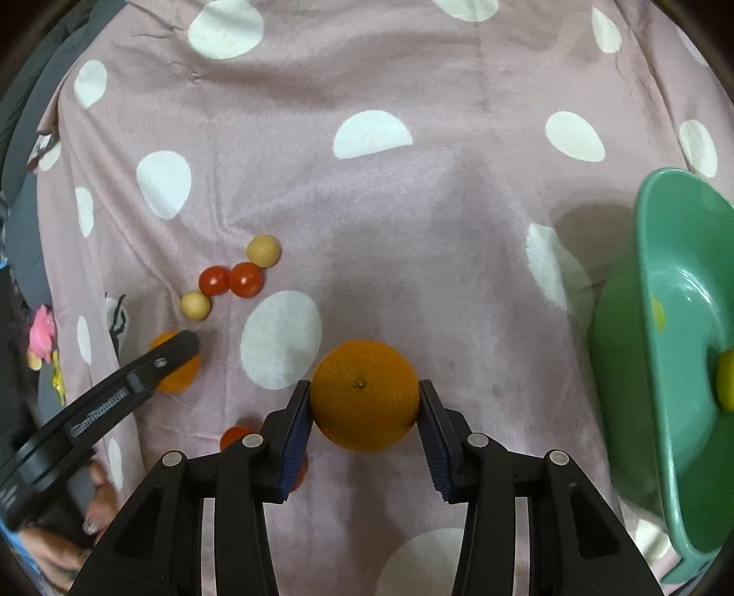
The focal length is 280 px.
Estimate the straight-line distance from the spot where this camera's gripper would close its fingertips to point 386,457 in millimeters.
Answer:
42

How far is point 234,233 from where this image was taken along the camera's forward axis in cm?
21.1

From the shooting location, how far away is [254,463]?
0.226 feet

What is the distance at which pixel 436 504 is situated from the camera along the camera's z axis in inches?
4.63

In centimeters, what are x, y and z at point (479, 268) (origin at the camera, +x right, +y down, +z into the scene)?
(6.4, -2.6, 14.9)

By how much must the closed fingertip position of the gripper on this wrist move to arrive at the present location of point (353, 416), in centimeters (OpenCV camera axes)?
(-0.6, 0.0, -3.4)

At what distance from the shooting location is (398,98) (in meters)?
0.194

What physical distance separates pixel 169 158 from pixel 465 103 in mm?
273

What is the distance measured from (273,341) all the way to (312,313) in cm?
3.5

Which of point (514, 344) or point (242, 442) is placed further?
point (514, 344)

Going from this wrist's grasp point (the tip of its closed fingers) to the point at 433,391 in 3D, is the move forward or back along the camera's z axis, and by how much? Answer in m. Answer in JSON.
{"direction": "back", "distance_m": 0.024}

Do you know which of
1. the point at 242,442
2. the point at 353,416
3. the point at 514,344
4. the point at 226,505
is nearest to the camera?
the point at 226,505

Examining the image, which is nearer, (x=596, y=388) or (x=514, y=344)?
(x=596, y=388)

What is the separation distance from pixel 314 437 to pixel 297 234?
14.7 centimetres

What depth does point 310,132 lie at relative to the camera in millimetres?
208

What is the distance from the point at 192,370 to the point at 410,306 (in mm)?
150

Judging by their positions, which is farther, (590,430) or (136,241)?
(136,241)

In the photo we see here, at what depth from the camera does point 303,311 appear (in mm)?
189

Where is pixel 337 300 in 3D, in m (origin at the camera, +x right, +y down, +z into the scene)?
(-0.018, -0.009, 0.183)

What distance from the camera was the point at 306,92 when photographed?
0.182 meters

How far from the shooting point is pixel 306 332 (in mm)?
182

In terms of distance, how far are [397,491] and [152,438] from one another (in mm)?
178

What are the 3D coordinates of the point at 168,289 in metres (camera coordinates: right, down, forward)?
(-0.175, -0.021, 0.206)

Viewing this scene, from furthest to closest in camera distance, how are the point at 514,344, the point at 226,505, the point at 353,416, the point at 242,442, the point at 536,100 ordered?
the point at 536,100 > the point at 514,344 > the point at 353,416 > the point at 242,442 > the point at 226,505

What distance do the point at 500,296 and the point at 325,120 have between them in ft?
0.674

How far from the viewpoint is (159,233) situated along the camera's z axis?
0.673ft

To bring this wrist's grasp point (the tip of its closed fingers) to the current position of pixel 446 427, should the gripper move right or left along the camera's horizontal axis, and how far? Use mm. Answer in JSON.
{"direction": "right", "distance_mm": 25}
